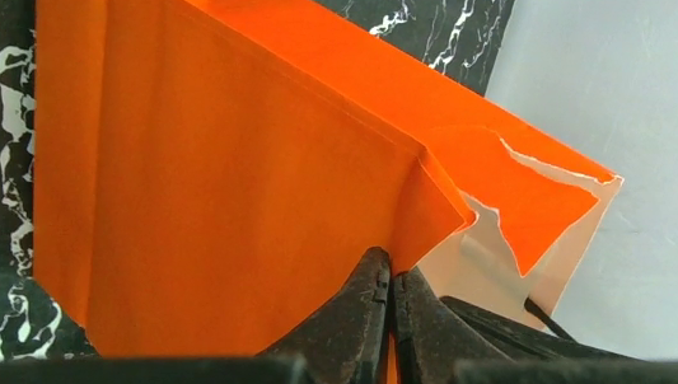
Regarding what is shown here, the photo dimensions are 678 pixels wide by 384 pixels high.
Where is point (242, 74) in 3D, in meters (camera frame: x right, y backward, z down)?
(-0.031, -0.184, -0.038)

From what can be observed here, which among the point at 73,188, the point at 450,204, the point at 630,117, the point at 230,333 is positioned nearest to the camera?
the point at 450,204

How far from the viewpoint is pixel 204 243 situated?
215mm

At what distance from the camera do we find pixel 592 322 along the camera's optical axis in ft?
2.164

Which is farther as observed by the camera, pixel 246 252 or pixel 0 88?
pixel 0 88

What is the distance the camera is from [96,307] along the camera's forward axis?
28.3 cm

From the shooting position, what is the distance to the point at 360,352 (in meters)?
0.081

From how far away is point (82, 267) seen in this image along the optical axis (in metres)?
0.287

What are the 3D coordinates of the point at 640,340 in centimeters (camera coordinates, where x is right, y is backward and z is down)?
(36.3, -62.1, 17.8)

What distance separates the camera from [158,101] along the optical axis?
0.719 feet

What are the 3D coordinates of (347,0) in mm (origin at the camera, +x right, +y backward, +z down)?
(9, -461, -159)

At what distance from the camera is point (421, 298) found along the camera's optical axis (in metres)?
0.107

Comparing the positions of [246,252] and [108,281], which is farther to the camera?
[108,281]

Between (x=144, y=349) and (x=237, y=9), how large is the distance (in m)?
0.185

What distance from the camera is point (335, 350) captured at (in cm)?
8.3

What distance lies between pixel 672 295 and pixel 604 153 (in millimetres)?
184

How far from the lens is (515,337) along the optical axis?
159mm

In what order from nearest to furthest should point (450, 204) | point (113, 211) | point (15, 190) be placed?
1. point (450, 204)
2. point (113, 211)
3. point (15, 190)

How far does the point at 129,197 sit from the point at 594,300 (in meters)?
0.594

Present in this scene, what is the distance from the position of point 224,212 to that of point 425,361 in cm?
13.9

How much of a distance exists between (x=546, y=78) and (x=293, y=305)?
59.9 centimetres

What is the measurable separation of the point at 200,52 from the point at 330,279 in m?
0.091

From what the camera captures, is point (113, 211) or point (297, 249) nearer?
point (297, 249)
